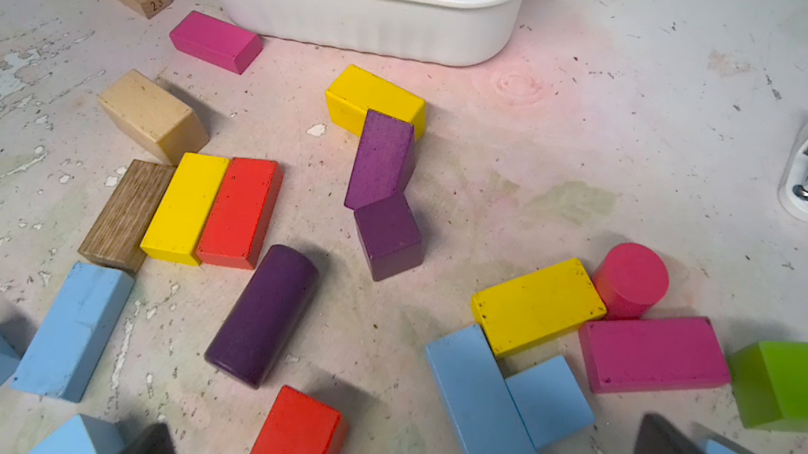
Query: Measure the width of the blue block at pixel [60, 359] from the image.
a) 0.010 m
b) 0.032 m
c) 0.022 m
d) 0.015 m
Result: b
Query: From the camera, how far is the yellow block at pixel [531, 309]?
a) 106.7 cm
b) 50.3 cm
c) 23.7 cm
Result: c
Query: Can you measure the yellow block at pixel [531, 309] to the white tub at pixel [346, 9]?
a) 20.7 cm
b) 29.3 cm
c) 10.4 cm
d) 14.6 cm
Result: a
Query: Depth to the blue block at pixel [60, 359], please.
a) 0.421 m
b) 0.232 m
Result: b
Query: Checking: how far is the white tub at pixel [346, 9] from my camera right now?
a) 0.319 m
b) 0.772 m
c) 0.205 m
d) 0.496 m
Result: a
